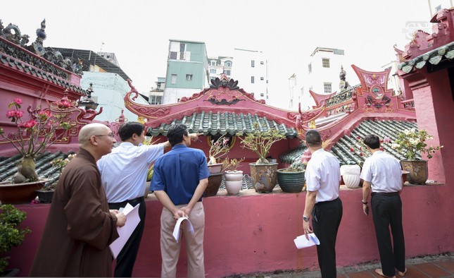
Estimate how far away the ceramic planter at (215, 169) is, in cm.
289.8
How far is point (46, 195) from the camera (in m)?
2.600
